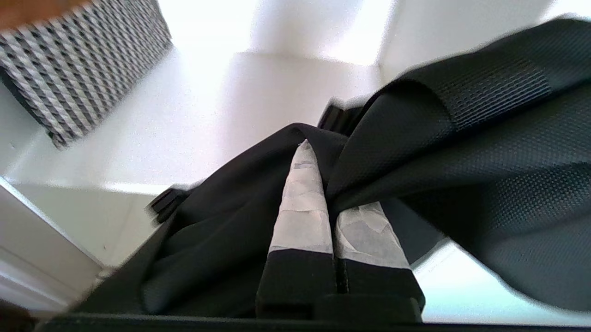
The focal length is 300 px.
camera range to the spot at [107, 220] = 87.4 centimetres
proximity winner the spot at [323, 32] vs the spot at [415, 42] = the spot at [415, 42]
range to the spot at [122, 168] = 57.6 centimetres
